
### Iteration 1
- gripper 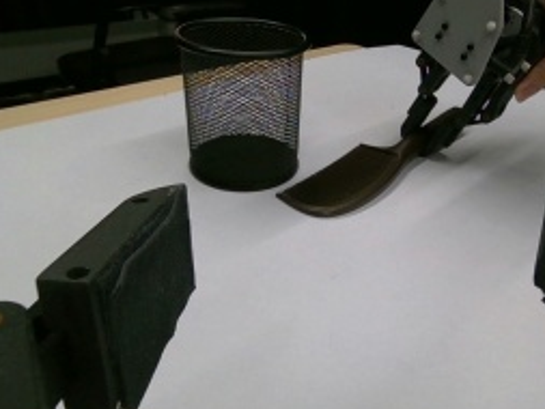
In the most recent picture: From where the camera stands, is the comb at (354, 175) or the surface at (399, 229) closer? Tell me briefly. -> The surface at (399, 229) is nearer.
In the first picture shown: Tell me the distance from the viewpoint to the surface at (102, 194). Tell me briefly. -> Approximately 0.334 m.

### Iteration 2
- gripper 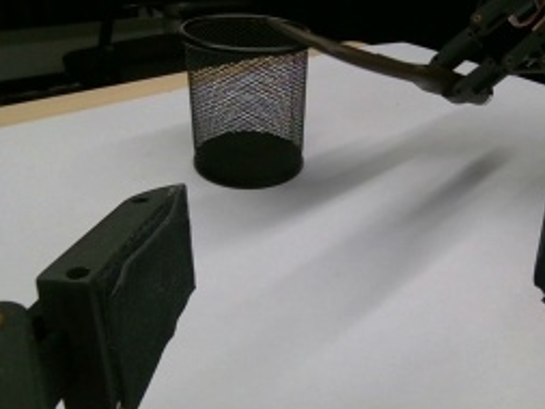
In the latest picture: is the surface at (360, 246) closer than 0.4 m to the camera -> yes

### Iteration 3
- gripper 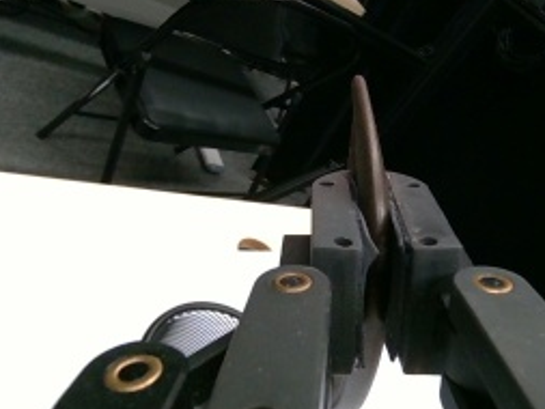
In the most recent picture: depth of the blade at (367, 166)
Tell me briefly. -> That's 0.097 m.
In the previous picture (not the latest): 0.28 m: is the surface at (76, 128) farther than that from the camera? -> yes
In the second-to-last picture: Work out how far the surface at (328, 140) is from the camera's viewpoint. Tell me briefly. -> About 0.407 m.
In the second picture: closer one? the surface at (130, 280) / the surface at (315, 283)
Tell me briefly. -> Pretty sure it's the surface at (130, 280).
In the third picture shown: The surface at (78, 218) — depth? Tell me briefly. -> 0.447 m from the camera.
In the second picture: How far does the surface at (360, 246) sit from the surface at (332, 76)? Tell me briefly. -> Straight line: 0.316 m.
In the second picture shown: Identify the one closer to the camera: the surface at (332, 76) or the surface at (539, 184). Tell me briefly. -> The surface at (539, 184).
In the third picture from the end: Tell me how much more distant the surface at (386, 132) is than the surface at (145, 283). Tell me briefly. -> Just about 0.349 m.
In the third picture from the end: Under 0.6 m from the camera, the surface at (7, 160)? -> yes
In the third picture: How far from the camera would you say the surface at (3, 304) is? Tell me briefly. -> Roughly 0.339 m from the viewpoint.
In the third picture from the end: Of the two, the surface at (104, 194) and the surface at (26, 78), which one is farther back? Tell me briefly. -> I'd go with the surface at (26, 78).
